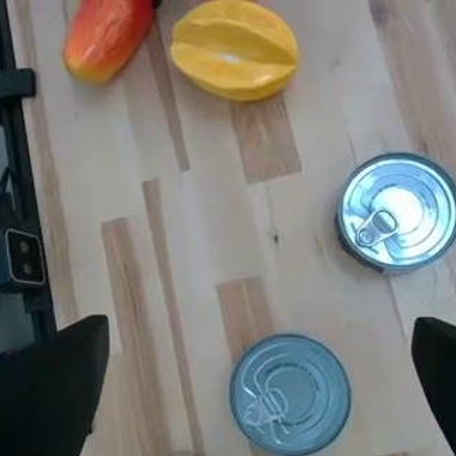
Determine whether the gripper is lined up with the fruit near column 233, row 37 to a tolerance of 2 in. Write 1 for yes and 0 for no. 0
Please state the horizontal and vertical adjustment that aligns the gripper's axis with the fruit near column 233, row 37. The gripper should go 0.001 m left and 0.089 m up.
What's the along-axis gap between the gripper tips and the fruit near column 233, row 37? Around 0.287 m forward.
